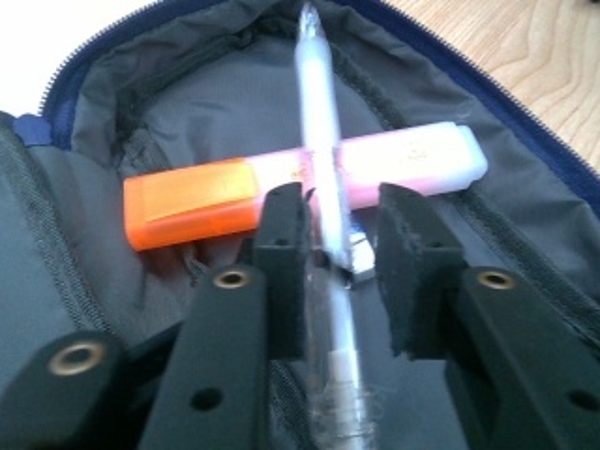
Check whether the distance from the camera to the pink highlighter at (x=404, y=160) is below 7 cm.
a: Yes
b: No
b
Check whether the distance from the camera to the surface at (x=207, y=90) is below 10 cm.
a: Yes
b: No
b
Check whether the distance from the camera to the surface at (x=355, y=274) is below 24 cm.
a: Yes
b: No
a
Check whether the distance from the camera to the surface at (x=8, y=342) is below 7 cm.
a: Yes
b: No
b
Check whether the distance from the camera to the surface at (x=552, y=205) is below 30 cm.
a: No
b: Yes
b
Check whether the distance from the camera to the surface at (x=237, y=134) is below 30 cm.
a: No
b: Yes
b
